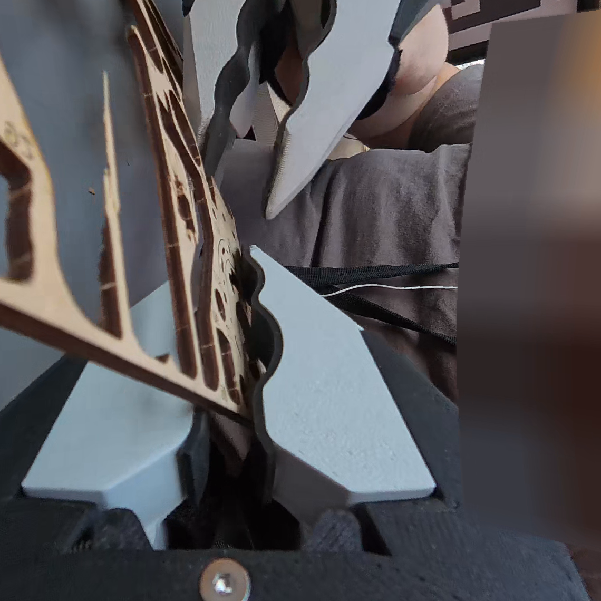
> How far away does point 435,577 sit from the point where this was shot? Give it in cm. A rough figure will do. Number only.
6
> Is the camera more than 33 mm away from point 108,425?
yes
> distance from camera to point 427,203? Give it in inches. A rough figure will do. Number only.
14
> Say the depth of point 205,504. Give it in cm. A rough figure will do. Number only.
11
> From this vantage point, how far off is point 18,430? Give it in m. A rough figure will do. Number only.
0.07
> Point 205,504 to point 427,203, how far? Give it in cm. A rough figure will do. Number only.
29
